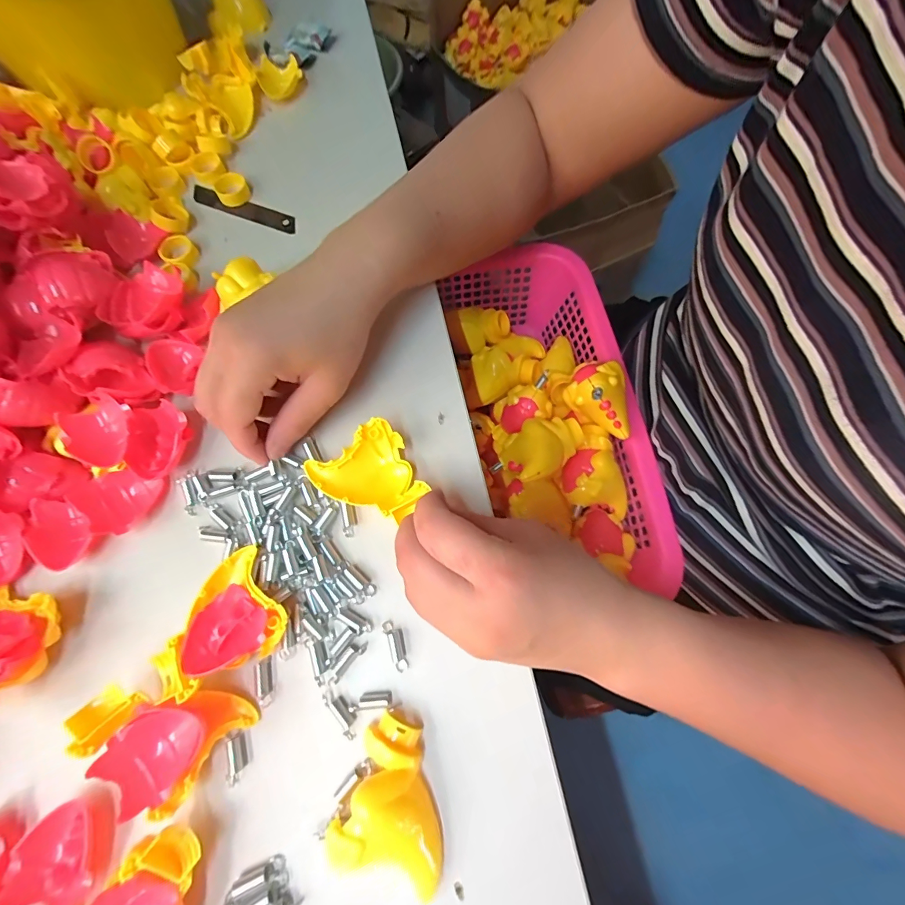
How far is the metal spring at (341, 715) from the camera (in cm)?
22.6
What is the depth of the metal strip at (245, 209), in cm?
34.6
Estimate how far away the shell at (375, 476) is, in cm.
25.4
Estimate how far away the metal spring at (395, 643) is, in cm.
23.6
